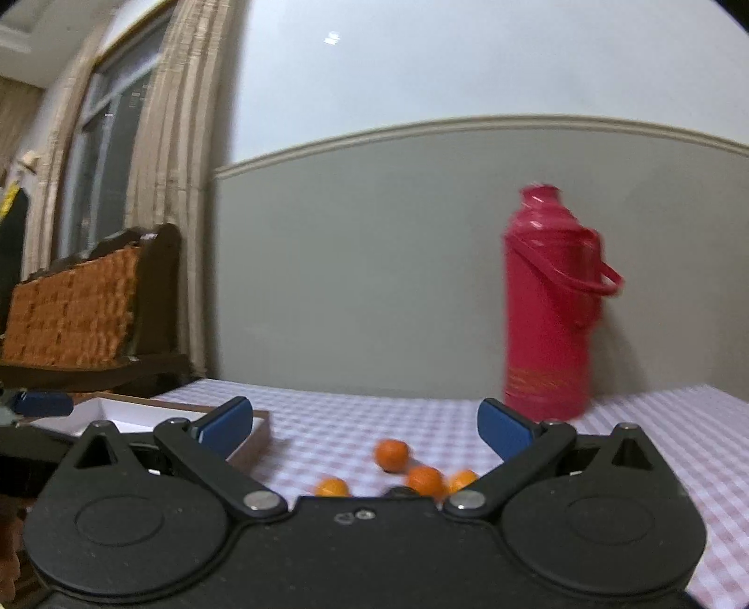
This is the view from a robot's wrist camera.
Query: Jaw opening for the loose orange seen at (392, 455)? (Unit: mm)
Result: It's about 40 mm across.
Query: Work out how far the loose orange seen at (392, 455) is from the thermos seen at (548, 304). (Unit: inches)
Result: That's roughly 11.8 in.
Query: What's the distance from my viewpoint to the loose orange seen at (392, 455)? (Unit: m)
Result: Its depth is about 0.346 m.
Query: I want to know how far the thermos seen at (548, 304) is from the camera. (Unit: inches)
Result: Roughly 17.6 in.
